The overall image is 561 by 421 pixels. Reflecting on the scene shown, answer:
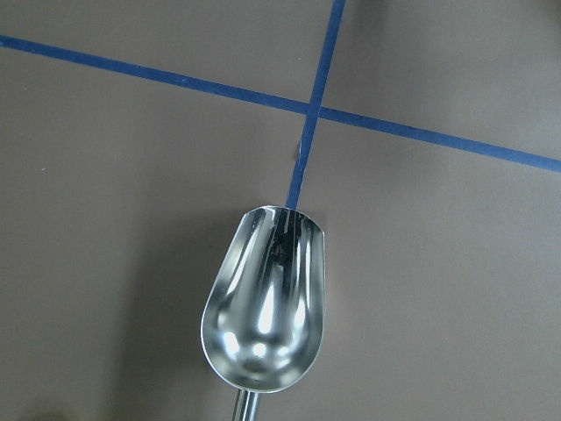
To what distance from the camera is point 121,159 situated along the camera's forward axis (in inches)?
14.31

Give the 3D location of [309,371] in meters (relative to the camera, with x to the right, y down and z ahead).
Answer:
(0.025, 0.146, 0.364)

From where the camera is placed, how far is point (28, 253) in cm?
36.5

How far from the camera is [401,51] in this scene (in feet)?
1.180

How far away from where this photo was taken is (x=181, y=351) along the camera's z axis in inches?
14.34

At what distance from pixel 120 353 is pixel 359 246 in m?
0.235

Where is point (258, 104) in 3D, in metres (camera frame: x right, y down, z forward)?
(-0.021, -0.093, 0.362)

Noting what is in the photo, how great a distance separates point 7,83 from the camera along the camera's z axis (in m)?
0.363

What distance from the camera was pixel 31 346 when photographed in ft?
1.198

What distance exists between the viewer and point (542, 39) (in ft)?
1.175

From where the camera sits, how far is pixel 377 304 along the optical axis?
1.189 ft

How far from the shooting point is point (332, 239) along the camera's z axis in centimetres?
36.3

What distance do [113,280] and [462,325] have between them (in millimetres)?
315

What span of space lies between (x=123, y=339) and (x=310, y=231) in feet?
0.639

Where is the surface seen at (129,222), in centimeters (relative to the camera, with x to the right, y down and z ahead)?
(-13.7, 1.2, 36.4)

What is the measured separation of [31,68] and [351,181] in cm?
30.4

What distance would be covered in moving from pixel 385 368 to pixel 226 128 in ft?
0.845

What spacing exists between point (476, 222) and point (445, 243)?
0.033 meters
